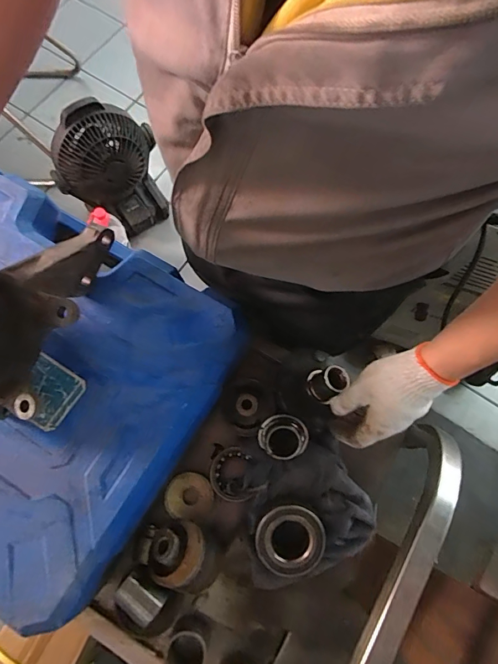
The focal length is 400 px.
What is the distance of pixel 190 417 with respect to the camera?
1.498 feet

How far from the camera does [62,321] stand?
406 mm

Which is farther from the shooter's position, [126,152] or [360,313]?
[126,152]

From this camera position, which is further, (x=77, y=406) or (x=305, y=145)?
(x=77, y=406)

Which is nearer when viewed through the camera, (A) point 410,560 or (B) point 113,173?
(A) point 410,560

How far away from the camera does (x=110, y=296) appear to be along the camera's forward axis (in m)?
0.494

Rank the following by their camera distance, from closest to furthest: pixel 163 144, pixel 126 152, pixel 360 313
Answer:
pixel 163 144 < pixel 360 313 < pixel 126 152

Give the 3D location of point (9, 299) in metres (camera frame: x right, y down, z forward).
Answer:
(-0.230, -0.031, 0.389)

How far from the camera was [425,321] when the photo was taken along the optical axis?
3.251ft

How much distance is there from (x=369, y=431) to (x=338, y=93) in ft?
1.237

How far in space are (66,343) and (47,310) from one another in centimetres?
8.7

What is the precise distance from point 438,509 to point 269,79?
419mm

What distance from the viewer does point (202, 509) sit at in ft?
1.802

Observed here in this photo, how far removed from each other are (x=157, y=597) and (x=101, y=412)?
8.98 inches

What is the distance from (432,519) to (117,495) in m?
0.326

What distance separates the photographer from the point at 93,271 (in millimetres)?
484

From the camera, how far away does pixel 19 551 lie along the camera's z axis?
0.420m

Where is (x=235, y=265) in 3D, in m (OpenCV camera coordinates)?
(-0.012, -0.060, 0.370)

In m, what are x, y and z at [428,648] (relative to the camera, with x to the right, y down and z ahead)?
(0.212, 0.375, 0.478)

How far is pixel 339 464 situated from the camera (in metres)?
0.530

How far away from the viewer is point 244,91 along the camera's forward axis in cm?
17.9

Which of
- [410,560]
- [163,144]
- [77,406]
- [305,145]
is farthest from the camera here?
[77,406]

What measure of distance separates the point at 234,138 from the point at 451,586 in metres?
0.575
